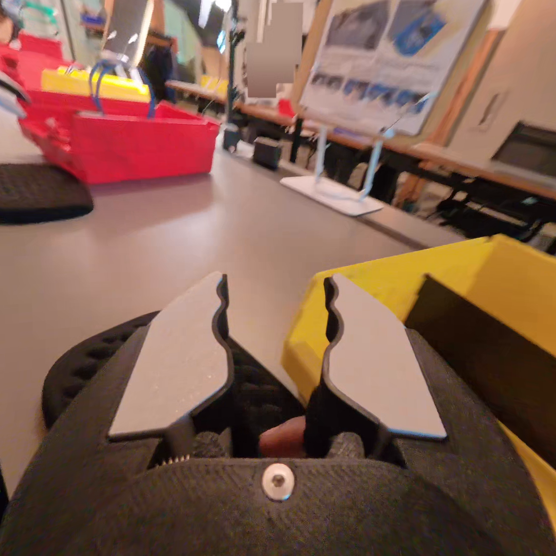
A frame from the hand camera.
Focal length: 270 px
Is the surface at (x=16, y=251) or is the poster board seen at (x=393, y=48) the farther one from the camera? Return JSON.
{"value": "poster board seen at (x=393, y=48)"}

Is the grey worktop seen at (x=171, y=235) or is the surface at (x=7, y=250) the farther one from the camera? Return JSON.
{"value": "grey worktop seen at (x=171, y=235)"}

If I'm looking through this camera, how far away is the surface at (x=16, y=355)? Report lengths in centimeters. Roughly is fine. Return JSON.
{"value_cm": 20}

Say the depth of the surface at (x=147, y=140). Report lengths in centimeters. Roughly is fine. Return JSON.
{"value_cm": 50}

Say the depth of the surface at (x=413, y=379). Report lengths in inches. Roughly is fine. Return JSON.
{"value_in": 3}

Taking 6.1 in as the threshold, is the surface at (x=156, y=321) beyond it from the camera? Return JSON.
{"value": false}

